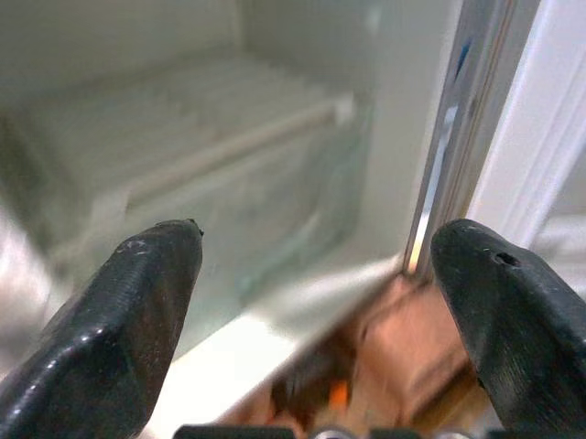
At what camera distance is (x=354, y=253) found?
0.558m

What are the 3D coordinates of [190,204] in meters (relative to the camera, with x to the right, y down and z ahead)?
(-0.088, -0.013, 0.313)

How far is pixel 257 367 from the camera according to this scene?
44.4 centimetres

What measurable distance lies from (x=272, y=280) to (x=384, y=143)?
8.43 inches

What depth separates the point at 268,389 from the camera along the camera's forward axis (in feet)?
1.412

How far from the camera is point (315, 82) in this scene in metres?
0.470

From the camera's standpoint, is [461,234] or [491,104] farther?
[491,104]

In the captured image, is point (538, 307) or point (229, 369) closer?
point (538, 307)

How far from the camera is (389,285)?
21.09 inches

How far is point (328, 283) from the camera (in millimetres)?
530

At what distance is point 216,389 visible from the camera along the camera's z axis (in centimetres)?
42.1

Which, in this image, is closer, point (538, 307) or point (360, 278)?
point (538, 307)

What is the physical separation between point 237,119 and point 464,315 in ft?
1.142

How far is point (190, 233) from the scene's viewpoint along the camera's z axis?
94 mm

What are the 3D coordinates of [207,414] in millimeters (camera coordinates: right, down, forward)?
(-96, 212, 402)

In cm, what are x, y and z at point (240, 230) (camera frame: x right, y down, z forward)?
(-5.5, 1.2, 37.2)

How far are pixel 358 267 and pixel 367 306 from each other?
0.203ft

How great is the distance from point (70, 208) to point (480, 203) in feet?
1.296

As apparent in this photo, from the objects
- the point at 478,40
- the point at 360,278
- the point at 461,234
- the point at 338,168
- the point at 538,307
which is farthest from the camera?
the point at 360,278

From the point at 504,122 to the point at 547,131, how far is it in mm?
37

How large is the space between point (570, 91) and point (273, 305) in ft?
1.235

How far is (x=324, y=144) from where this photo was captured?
39.0 centimetres

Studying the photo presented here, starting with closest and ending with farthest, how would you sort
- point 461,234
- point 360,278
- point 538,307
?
point 538,307 → point 461,234 → point 360,278
